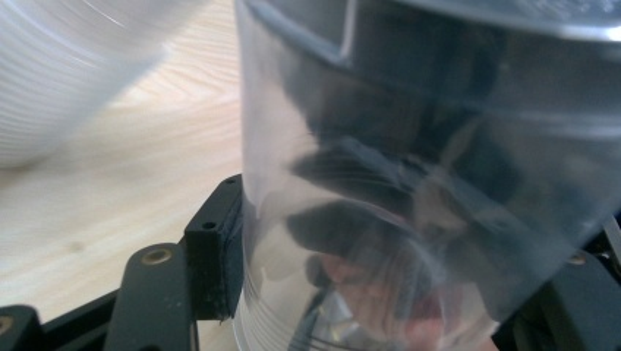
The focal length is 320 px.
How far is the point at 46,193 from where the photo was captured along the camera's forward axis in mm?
159

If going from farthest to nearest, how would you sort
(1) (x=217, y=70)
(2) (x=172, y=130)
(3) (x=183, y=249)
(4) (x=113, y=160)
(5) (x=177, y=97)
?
1. (1) (x=217, y=70)
2. (5) (x=177, y=97)
3. (2) (x=172, y=130)
4. (4) (x=113, y=160)
5. (3) (x=183, y=249)

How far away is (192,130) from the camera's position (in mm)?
274

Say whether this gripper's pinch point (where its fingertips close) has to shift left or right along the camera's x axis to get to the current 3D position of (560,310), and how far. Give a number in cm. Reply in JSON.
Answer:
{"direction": "right", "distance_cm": 3.2}

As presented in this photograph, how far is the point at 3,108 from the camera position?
11.7 centimetres

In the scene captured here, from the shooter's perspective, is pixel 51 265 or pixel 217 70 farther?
pixel 217 70

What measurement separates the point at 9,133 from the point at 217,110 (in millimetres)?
199

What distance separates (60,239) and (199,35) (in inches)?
10.42

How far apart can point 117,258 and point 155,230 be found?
0.03m

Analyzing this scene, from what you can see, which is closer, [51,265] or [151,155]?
[51,265]

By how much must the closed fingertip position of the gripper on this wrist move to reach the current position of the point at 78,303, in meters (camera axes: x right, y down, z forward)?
(-0.122, 0.055, 0.040)

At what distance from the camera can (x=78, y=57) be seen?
0.11m

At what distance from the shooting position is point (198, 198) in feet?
0.82

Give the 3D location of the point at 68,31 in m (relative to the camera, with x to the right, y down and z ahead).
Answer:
(-0.076, -0.045, 0.099)

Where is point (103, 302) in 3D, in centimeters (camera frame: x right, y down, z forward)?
(-4.0, 2.4, 6.1)

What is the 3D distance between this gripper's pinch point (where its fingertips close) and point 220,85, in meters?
0.27

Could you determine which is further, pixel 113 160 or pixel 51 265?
pixel 113 160

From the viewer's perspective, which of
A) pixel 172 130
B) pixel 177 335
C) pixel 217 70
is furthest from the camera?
pixel 217 70

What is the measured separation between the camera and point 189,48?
12.51 inches

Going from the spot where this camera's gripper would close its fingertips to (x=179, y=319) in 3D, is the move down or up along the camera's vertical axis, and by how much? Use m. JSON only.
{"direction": "down", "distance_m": 0.016}

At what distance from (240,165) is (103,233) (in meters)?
0.15

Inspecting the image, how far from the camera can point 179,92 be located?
278 mm

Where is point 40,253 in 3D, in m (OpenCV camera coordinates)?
(-0.127, 0.037, 0.148)

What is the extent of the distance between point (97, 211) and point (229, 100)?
0.655ft

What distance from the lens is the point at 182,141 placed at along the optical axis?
0.26 metres

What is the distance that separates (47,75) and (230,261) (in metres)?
0.10

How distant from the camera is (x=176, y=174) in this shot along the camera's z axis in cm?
23.9
